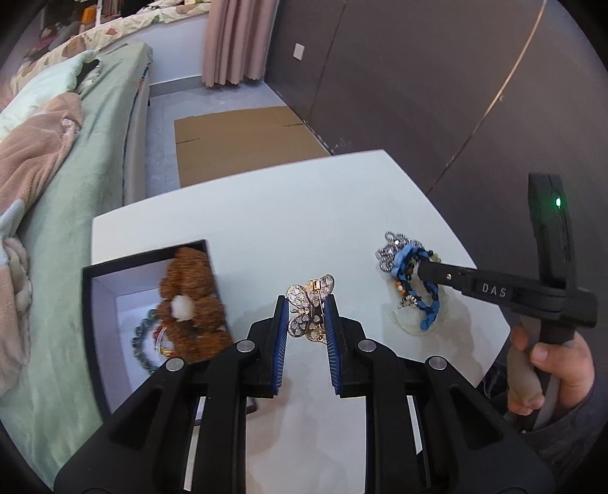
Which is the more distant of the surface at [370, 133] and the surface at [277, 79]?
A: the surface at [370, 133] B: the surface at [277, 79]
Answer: B
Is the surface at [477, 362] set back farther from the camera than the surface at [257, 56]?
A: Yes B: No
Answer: B
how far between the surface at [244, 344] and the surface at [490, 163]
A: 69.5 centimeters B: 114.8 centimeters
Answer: A
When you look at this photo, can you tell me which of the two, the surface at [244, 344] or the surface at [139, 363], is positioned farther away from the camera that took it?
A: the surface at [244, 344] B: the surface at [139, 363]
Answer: B
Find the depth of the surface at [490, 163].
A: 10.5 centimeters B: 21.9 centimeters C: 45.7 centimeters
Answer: C
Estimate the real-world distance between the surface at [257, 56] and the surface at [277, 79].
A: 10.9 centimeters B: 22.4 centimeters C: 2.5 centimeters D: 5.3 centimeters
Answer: B
